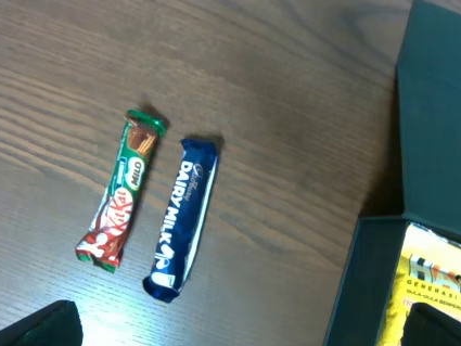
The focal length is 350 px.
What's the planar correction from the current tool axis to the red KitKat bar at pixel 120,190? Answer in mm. Left 100mm; down 55mm
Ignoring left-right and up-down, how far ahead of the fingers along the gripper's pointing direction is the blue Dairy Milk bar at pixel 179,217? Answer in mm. 193mm
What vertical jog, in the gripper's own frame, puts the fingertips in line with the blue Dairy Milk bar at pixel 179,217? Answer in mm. Down 78mm
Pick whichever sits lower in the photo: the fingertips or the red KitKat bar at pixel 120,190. The fingertips
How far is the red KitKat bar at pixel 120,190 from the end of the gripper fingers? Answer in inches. 9.0in
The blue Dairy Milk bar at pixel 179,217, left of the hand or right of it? Left
